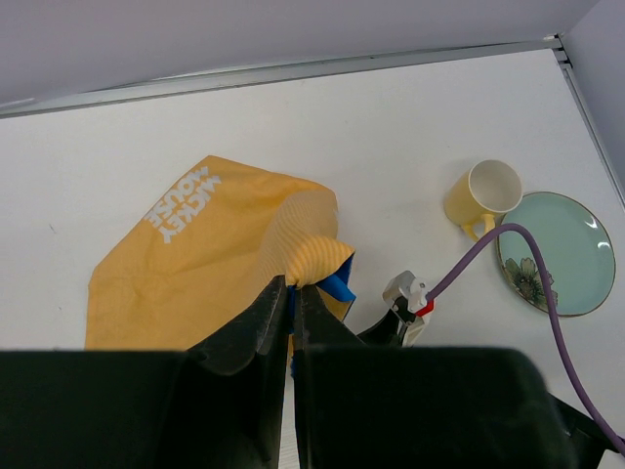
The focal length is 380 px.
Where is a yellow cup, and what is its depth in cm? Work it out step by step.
Position in the image: (489, 191)
Opposite edges: (456, 224), (512, 168)
Span in pixels = sqrt((512 - 456)^2 + (224 - 168)^2) = 79 px
Physical span ≈ 11.1 cm
Depth = focal length * physical span / span in pixels = 380 * 11.1 / 79 = 53.4 cm
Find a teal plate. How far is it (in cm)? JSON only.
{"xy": [573, 241], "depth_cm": 61.1}
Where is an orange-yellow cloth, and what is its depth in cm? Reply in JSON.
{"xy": [235, 225], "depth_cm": 56.8}
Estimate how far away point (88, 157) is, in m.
0.579
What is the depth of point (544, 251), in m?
0.605
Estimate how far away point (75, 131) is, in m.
0.588
